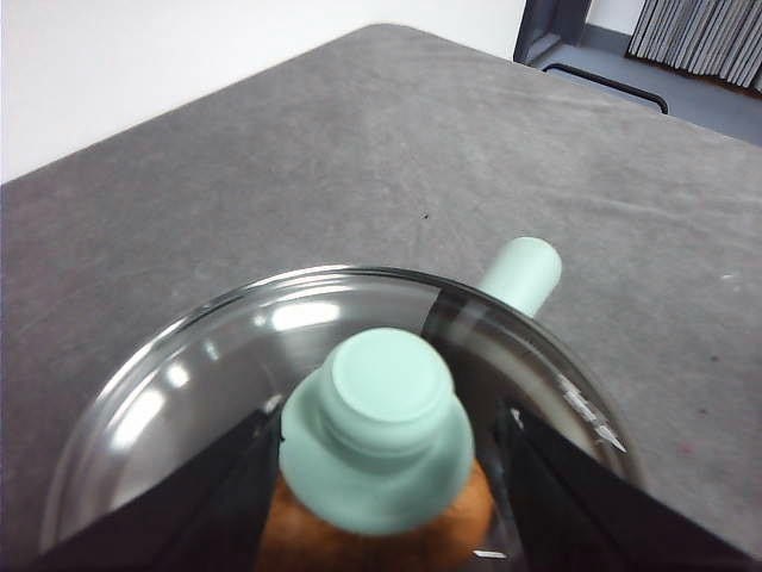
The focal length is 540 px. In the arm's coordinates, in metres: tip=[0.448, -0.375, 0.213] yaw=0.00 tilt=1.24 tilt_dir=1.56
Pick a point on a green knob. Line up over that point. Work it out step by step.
Green knob: at (375, 418)
Where the gripper would land: (394, 416)
Offset right in the picture: about -0.004 m
Offset up in the picture: about -0.004 m
Picture right, in the arm's axes = (cos(yaw), sin(yaw)) = (cos(0.00), sin(0.00)) = (1.000, 0.000)
Picture up, in the arm's axes = (-sin(yaw), cos(yaw)) = (0.000, 1.000)
Move = offset right * picture right + offset up * picture up = -0.004 * (1.000, 0.000) + (-0.004) * (0.000, 1.000) = (-0.004, -0.004) m
New position = tip + move = (0.448, -0.375) + (-0.004, -0.004) = (0.444, -0.379) m
Distance to move = sqrt((-0.004)^2 + (-0.004)^2) = 0.006 m
Lined up before moving (within 0.02 m)? 0.006 < 0.02, so yes
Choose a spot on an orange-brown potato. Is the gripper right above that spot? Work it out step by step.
Orange-brown potato: at (476, 524)
Where the gripper would land: (394, 416)
Offset right in the picture: about 0.023 m
Offset up in the picture: about -0.005 m
Picture right, in the arm's axes = (cos(yaw), sin(yaw)) = (cos(0.00), sin(0.00)) = (1.000, 0.000)
Picture up, in the arm's axes = (-sin(yaw), cos(yaw)) = (0.000, 1.000)
Move = offset right * picture right + offset up * picture up = 0.023 * (1.000, 0.000) + (-0.005) * (0.000, 1.000) = (0.023, -0.005) m
New position = tip + move = (0.448, -0.375) + (0.023, -0.005) = (0.471, -0.380) m
Distance to move = sqrt(0.023^2 + (-0.005)^2) = 0.024 m
Lined up (within 0.02 m)? 0.024 >= 0.02, so no
